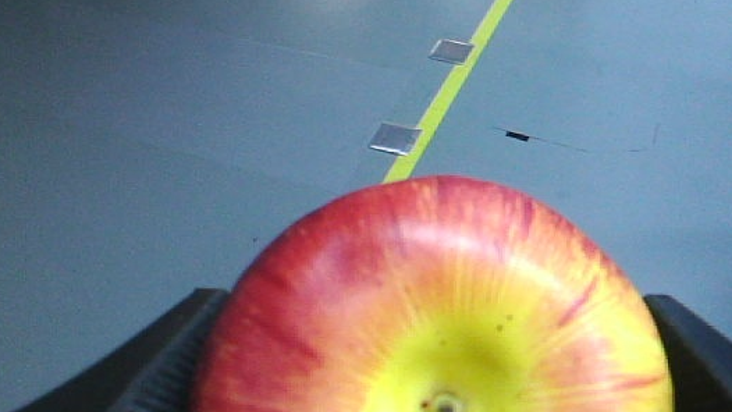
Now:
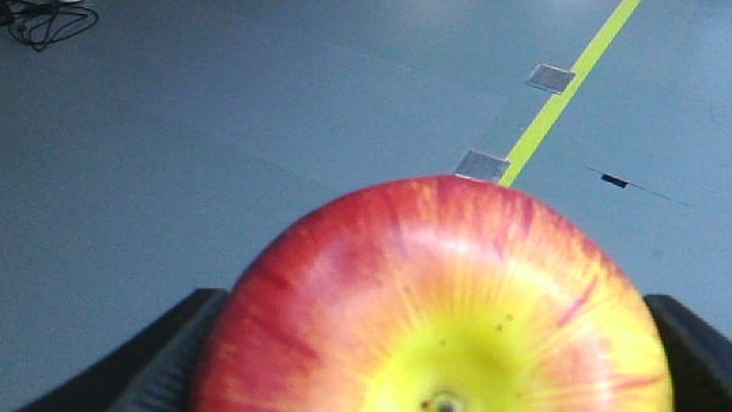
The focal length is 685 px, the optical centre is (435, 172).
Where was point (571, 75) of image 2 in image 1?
[470, 47]
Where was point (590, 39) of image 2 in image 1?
[485, 13]
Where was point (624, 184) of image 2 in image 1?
[526, 138]
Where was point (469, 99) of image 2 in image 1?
[377, 77]
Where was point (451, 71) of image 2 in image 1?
[357, 53]
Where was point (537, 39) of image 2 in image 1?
[436, 17]
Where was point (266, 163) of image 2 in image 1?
[182, 155]
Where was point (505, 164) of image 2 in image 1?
[417, 132]
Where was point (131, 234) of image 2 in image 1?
[51, 236]
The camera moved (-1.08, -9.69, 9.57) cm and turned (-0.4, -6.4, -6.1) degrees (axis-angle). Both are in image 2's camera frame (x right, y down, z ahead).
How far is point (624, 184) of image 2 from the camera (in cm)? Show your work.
Same point in image 1: (526, 138)
Lens distortion: small
Without the rotation = (526, 138) rotated by (0.4, 6.4, 6.1) degrees = (609, 147)
Disparity in y = 147 − 184 = -37 px
Pixels from centre = 147 − 172 = -25 px
Depth = (focal length × move down − pixels from centre × move ahead) ÷ disparity = (685 × (-9.69) − (-25) × 9.57) ÷ (-37) = (-6637.65 − (-239.25)) ÷ (-37) = -6398.4 ÷ (-37) = 172.9 cm
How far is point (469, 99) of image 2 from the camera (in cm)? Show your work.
Same point in image 1: (377, 77)
Lens distortion: small
Without the rotation = (377, 77) rotated by (0.4, 6.4, 6.1) degrees = (464, 71)
Disparity in y = 71 − 99 = -28 px
Pixels from centre = 71 − 172 = -101 px
Depth = (focal length × move down − pixels from centre × move ahead) ÷ disparity = (685 × (-9.69) − (-101) × 9.57) ÷ (-28) = (-6637.65 − (-966.57)) ÷ (-28) = -5671.08 ÷ (-28) = 202.5 cm
